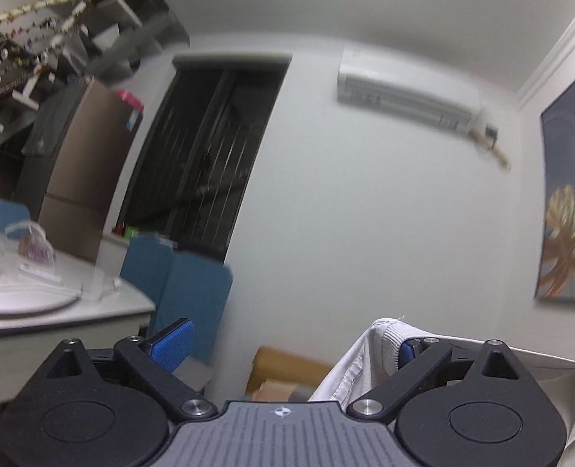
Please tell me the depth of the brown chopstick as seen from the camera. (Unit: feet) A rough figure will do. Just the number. no brown chopstick in this image
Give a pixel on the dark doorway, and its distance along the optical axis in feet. [210, 147], 6 feet
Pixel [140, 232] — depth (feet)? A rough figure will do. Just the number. 5
